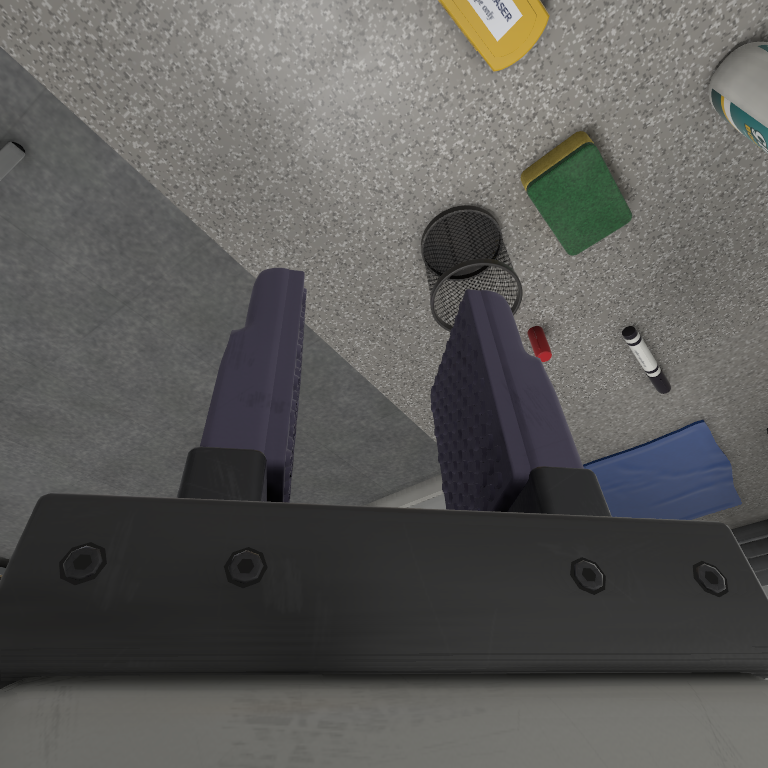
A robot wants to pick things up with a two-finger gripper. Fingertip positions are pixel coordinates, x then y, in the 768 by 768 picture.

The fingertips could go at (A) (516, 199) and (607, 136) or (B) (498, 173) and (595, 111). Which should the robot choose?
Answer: A

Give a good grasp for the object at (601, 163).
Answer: [[531, 220], [618, 161]]

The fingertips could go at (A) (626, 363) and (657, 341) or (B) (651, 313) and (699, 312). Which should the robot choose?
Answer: A

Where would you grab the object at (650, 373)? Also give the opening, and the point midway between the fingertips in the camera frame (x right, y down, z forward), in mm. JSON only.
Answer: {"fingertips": [[630, 365], [661, 350]], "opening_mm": 39, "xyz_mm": [335, -33, 656]}

